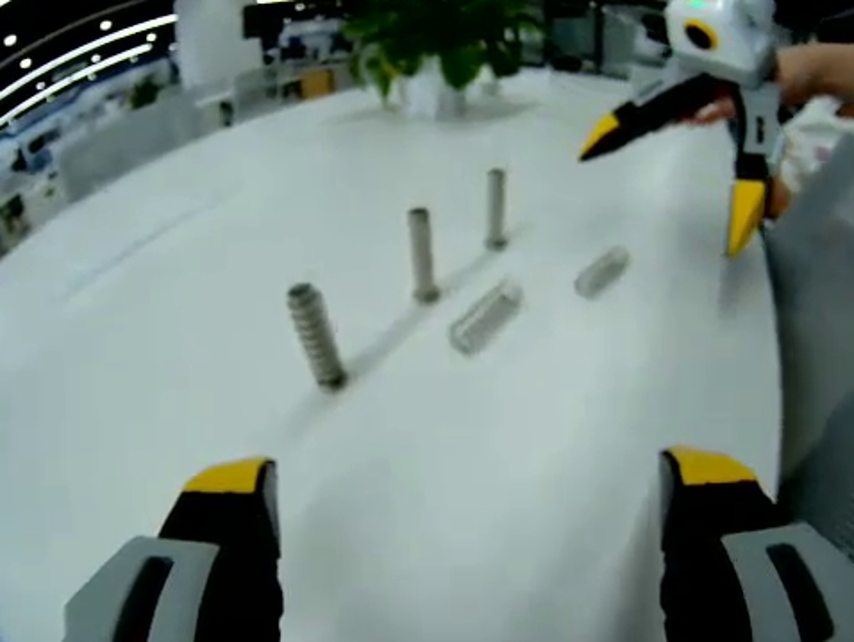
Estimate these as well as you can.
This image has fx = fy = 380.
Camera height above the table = 14.6 centimetres
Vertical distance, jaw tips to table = 3.0 centimetres
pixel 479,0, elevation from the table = 22.2 centimetres
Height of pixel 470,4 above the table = 21.2 centimetres
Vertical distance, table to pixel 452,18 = 18.8 centimetres
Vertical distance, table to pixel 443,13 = 19.7 centimetres
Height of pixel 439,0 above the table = 22.3 centimetres
